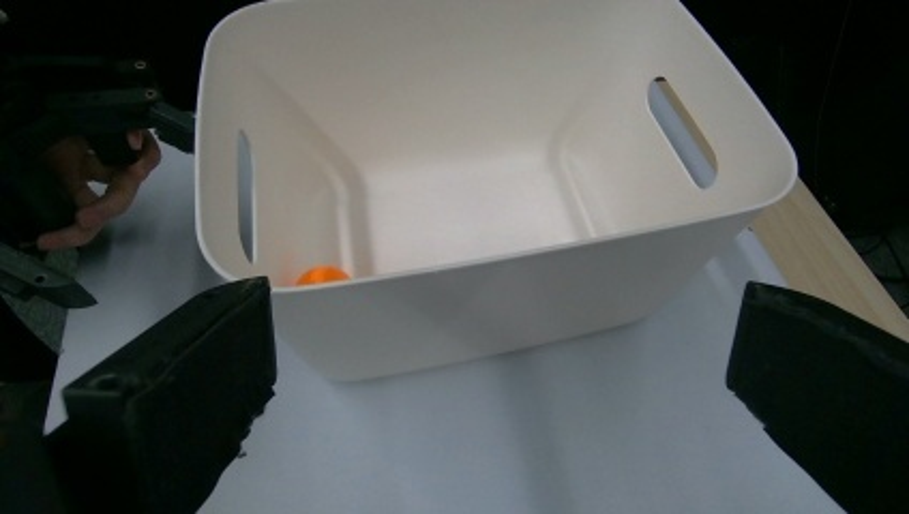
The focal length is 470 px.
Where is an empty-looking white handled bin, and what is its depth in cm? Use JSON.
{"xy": [513, 155], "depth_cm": 38.5}
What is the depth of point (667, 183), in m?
0.30
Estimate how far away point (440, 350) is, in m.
0.26
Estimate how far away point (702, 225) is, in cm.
19.3
